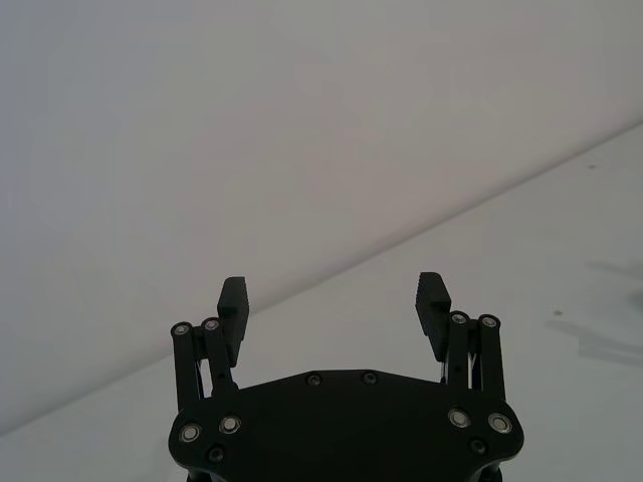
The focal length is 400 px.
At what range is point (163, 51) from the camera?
276 millimetres

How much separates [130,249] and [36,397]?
14.4 cm

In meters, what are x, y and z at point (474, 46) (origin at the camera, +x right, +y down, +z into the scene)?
(0.152, -0.193, 0.386)

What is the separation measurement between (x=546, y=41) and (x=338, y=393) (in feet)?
1.545

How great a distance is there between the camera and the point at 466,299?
1.117 ft

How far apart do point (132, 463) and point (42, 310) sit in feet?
0.459

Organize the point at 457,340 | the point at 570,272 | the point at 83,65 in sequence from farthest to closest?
the point at 570,272, the point at 83,65, the point at 457,340

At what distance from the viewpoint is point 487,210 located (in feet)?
1.513

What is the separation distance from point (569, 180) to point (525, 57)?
0.568 feet

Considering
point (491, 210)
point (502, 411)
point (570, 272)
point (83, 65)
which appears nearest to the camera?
point (502, 411)

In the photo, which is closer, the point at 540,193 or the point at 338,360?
the point at 338,360

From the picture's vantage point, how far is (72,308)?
0.315m

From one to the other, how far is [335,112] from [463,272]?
19.0 cm

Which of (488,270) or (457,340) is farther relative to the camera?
(488,270)

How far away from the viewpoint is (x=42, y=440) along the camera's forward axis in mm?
277

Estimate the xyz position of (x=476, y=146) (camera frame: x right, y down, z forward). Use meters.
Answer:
(0.177, -0.110, 0.447)

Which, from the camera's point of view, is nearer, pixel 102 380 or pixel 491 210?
pixel 102 380

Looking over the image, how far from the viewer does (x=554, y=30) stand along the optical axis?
41.7 cm

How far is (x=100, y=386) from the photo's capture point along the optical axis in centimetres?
32.5

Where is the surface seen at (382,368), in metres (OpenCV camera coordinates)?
(0.046, 0.093, 0.292)

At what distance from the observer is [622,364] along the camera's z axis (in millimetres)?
270

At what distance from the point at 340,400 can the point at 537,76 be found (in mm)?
469

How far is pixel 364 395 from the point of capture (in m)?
0.102
